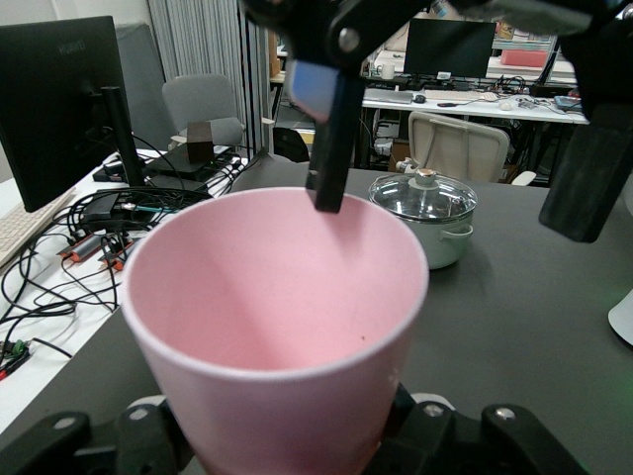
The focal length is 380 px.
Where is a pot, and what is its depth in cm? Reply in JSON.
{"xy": [431, 202], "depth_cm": 81.5}
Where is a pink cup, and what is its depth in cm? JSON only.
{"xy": [271, 309], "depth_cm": 14.7}
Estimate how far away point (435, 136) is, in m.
1.568
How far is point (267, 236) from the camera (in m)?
0.133
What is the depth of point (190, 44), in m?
2.275
